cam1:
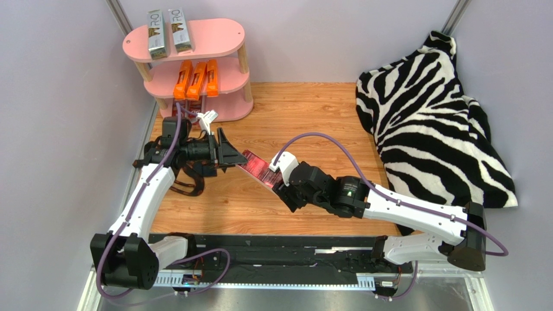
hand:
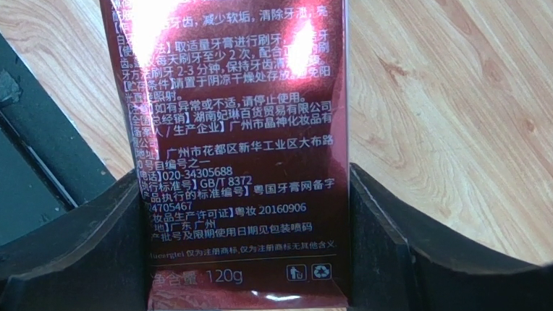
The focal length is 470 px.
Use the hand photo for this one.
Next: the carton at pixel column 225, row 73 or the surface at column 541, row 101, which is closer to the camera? carton at pixel column 225, row 73
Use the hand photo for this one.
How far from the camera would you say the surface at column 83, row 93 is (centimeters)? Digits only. 31.1
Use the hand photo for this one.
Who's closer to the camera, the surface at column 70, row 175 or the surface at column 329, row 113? surface at column 329, row 113
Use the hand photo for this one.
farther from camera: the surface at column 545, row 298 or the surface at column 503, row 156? surface at column 503, row 156
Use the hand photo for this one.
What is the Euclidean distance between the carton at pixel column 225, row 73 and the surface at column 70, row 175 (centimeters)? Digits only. 25.6
